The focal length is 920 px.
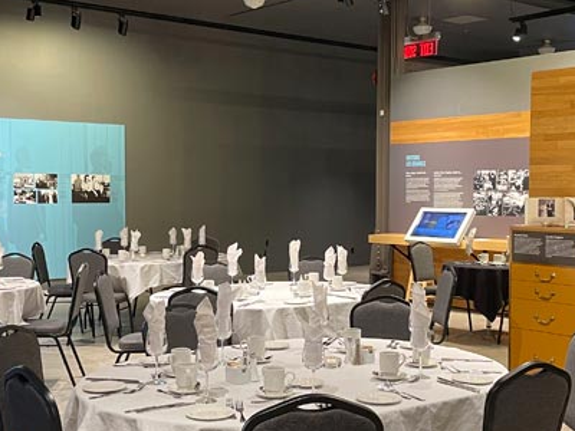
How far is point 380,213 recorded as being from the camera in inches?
506

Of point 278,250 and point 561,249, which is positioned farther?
point 278,250

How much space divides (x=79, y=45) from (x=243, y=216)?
431 centimetres

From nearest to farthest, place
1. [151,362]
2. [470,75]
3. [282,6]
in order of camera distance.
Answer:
[151,362]
[470,75]
[282,6]

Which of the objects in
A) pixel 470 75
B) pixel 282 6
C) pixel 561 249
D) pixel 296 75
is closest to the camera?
pixel 561 249

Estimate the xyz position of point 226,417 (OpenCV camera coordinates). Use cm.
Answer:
(-21, 70, 317)

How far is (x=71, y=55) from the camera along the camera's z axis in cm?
1415

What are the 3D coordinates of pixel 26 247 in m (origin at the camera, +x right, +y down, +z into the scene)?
(-3.81, 0.48, 13.48)

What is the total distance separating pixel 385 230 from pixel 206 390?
31.0 feet

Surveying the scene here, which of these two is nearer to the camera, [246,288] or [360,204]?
[246,288]

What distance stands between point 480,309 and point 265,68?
8.61m

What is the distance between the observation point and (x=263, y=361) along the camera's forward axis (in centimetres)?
422

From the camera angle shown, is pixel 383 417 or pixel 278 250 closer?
pixel 383 417

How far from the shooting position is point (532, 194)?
7.49m

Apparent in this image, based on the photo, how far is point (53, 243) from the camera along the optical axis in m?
13.8

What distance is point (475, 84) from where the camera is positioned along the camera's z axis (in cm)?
1182

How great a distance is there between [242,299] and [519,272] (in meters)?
2.15

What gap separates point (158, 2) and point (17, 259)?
6611mm

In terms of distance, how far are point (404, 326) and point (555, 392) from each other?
2.18 metres

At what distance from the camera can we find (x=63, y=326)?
7250 mm

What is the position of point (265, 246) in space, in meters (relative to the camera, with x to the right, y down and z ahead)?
(-0.41, 0.57, 16.93)

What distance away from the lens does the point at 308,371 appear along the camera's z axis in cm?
400

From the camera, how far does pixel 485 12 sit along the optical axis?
1465 centimetres
